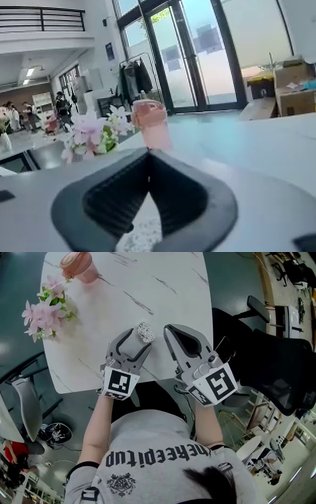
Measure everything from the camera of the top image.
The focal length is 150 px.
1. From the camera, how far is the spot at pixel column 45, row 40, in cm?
273.0 cm
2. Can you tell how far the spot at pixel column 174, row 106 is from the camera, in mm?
3276 mm
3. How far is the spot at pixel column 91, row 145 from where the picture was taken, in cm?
35.6 cm
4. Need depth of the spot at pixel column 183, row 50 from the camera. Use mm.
2583 mm
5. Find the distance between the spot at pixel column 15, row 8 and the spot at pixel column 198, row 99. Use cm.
482.9 cm
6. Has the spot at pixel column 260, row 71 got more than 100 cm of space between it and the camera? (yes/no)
Yes
